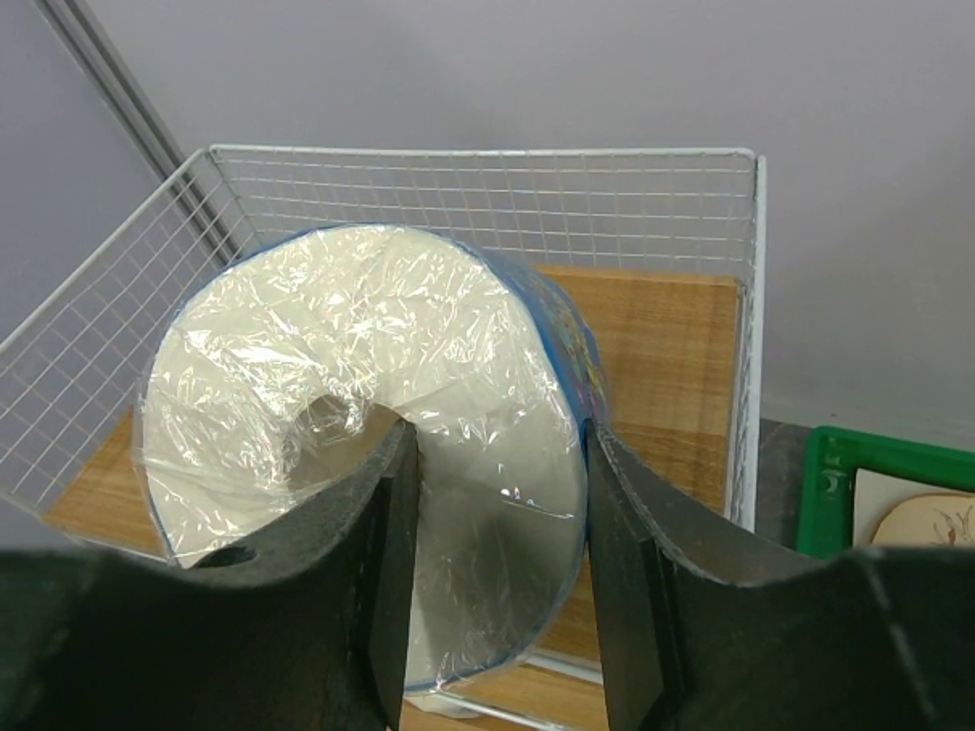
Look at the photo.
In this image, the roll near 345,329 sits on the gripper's left.
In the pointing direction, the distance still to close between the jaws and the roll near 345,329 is 1.4 centimetres.
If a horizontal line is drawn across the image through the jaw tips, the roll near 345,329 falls above it.
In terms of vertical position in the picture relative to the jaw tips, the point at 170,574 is further down.
